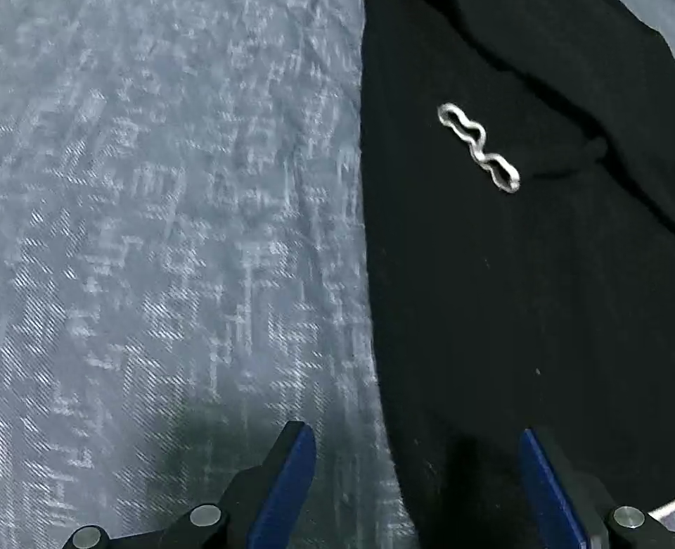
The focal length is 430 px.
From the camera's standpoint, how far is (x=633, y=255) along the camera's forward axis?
0.247 m

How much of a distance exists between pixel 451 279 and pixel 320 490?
109 mm

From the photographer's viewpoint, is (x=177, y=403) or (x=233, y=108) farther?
(x=233, y=108)

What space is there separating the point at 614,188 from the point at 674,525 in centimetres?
24.1

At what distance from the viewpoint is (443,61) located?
0.819 feet

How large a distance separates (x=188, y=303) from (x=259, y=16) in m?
0.178

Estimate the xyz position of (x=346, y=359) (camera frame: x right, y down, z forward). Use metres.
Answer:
(0.003, 0.034, 0.171)

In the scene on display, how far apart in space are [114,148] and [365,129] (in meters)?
0.129

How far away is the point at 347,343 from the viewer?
6.88 inches

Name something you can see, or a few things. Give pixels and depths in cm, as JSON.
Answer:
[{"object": "blue-grey bed", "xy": [98, 187], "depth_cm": 16.6}]

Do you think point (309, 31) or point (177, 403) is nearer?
point (177, 403)

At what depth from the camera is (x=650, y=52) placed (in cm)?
37.4

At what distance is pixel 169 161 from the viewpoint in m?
0.182

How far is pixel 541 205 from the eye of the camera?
23.1cm

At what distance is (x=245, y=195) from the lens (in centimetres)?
18.7

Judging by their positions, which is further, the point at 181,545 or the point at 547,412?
the point at 547,412

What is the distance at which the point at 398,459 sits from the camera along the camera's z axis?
159 mm

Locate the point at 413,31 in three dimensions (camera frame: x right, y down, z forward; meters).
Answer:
(0.043, -0.162, 0.253)
